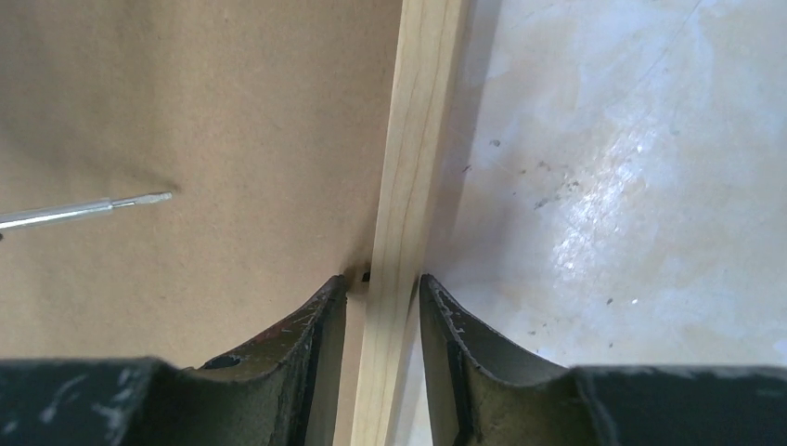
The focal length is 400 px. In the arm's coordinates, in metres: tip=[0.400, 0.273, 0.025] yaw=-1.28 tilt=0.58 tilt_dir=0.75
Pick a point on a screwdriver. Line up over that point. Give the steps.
Screwdriver: pixel (94, 208)
Going straight down, the gripper lands at: (383, 281)
Offset right in the picture ≈ -0.129 m
Offset up in the picture ≈ 0.018 m
Picture right, in the arm's axes = (cos(yaw), sin(yaw)) = (cos(-1.28), sin(-1.28)) = (0.287, -0.958)
Picture up, in the arm's axes = (-sin(yaw), cos(yaw)) = (0.958, 0.287)
Move = offset right * picture right + offset up * picture up = -0.129 * (0.287, -0.958) + 0.018 * (0.958, 0.287) = (-0.020, 0.129) m
Target = tip + move = (0.400, 0.273) + (-0.020, 0.129) = (0.380, 0.402) m
Distance to move = sqrt((-0.020)^2 + 0.129^2) = 0.131 m
Lined up before the move (within 0.02 m)? 0.131 >= 0.02, so no
